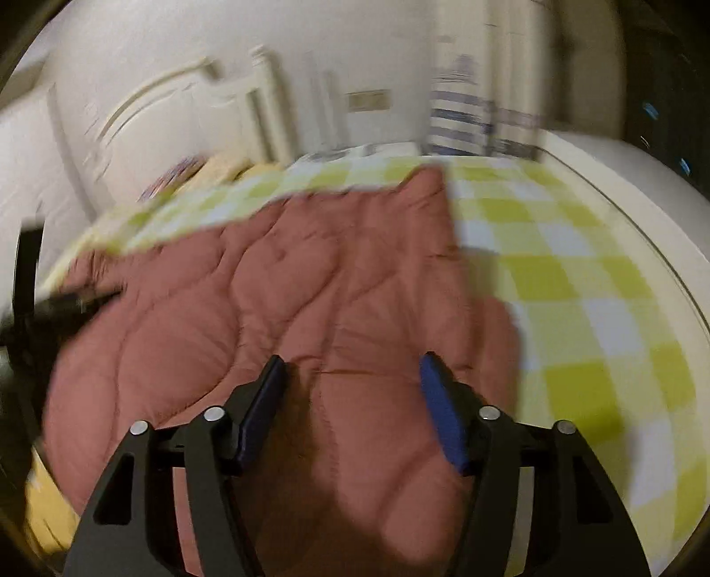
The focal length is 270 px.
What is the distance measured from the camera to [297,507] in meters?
0.076

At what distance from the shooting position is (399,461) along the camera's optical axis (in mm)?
83

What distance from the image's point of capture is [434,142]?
2.477 feet

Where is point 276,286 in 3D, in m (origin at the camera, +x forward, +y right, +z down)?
(0.154, -0.047, -0.004)

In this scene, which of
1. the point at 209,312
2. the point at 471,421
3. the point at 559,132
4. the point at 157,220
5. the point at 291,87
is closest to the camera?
the point at 471,421

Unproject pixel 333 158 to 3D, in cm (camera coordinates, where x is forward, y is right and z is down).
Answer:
(94.9, -9.0, -51.2)

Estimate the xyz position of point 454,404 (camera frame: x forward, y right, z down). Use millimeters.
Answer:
(78, 30, 35)

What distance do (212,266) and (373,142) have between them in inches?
41.95

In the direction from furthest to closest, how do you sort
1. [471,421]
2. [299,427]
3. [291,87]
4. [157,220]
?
[291,87], [157,220], [299,427], [471,421]

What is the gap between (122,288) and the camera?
0.652 feet

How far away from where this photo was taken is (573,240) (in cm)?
21.5

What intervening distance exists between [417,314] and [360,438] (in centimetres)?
6.7

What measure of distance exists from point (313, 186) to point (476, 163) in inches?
10.25

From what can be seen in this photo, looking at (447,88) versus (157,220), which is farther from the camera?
(447,88)

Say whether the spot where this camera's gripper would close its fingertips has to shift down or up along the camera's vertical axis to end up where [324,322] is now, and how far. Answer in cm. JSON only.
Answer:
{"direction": "up", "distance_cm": 2.2}

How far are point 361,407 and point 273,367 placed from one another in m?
0.038

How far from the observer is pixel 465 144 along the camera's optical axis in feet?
2.238

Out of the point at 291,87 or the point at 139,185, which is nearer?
the point at 291,87

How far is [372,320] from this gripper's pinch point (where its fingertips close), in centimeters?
2.4

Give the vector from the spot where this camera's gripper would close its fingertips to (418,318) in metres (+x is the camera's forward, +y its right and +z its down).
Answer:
(0.003, 0.029, -0.024)

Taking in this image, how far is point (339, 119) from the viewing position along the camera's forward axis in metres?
0.969

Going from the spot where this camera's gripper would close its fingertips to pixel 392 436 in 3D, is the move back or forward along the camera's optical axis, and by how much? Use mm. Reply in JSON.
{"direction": "back", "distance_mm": 38}

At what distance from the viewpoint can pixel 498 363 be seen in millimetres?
112

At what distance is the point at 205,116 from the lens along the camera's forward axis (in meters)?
0.917

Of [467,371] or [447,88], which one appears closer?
[467,371]

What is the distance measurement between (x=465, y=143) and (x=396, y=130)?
16.17 inches

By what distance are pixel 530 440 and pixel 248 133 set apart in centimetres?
130.4
